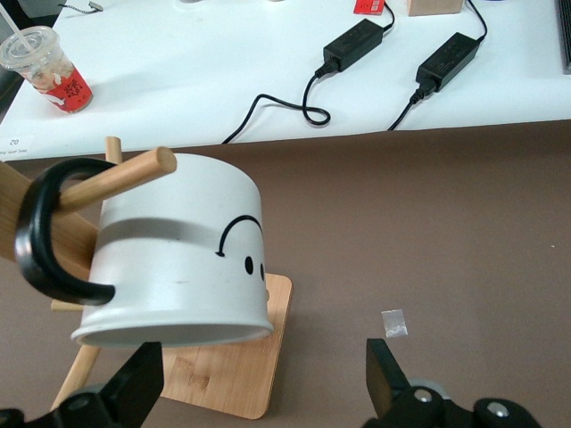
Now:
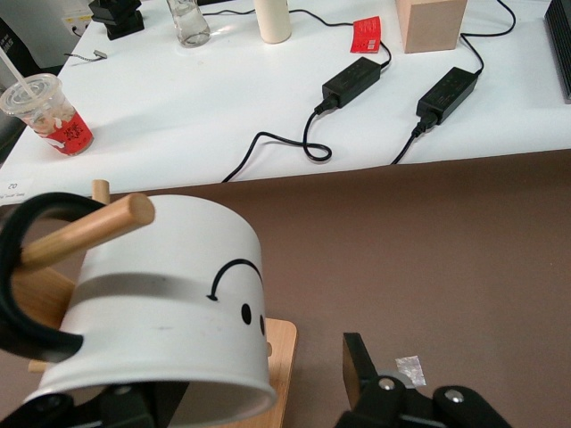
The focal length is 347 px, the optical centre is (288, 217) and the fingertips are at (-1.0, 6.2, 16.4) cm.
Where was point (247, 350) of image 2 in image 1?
[250, 296]
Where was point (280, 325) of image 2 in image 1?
[277, 280]
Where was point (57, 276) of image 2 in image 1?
[85, 221]
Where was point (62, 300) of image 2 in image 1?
[88, 242]
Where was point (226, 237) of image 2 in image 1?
[232, 194]
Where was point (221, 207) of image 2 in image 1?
[228, 165]
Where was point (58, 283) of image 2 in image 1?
[84, 227]
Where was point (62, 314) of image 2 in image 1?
[90, 253]
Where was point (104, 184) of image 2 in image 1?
[117, 141]
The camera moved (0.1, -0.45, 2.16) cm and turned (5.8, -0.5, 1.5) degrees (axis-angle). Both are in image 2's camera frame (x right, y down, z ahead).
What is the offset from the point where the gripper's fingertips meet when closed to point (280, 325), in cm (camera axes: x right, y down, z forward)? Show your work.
Match in image 1: (277, 280)
Lens distortion: small
With the camera's turn undone = (277, 280) rotated by (-5.8, 0.5, -1.5) degrees = (282, 317)
Disparity in y = 317 - 325 = -8 px, too small to triangulate
Estimated depth ≈ 39.5 cm
Right of the camera = (x - centre x) * depth / focal length = (280 - 288) * 39.5 / 347 = -0.9 cm
Down from the camera = (y - centre y) * depth / focal length = (325 - 217) * 39.5 / 347 = 12.3 cm
From the fingertips = (right, down, depth) - fingertips = (-0.9, 12.3, 39.5) - (-1.0, 6.2, 16.4) = (0.1, 6.1, 23.1) cm
If I closed now, would that point be between the fingertips? no
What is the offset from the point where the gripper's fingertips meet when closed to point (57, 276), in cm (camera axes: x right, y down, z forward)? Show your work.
Match in image 1: (85, 221)
Lens distortion: small
With the camera's turn undone = (85, 221) rotated by (-5.8, 0.5, -1.5) degrees = (88, 261)
Disparity in x = 88 - 57 = 31 px
Pixels from centre = 88 - 288 = -200 px
Depth = (focal length * move right - pixels from centre * move ahead) / disparity = (347 * 0.1 - (-200) * 2.16) / 31 = (34.7 - (-432)) / 31 = 466.7 / 31 = 15.1 cm
Right of the camera ≈ -10.2 cm
Down from the camera ≈ 2.6 cm
From the fingertips = (right, down, depth) - fingertips = (-10.2, 2.6, 15.1) - (-1.0, 6.2, 16.4) = (-9.2, -3.6, -1.3) cm
If I closed now, would that point be between the fingertips? no
